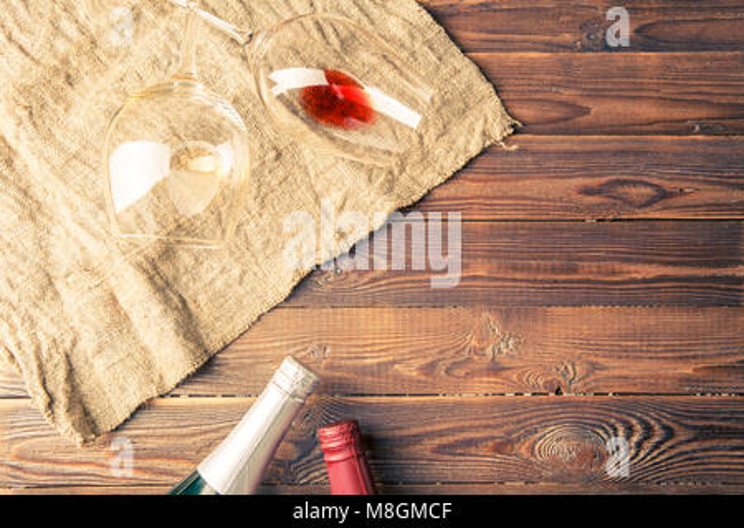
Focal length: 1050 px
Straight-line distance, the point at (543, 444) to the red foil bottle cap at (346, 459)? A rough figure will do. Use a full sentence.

The Euclidean distance from the point at (543, 444) to the red foil bottle cap at (346, 459) measures 19 cm.

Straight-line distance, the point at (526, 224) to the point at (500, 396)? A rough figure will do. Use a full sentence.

The Euclidean distance from the point at (526, 224) to the point at (500, 396) measures 15 cm.

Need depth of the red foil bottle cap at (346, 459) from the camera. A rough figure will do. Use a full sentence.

The red foil bottle cap at (346, 459) lies at roughly 82 cm from the camera.

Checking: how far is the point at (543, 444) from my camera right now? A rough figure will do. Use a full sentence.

Relative to the camera, the point at (543, 444) sits at a depth of 91 cm.

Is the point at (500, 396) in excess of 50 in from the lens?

No

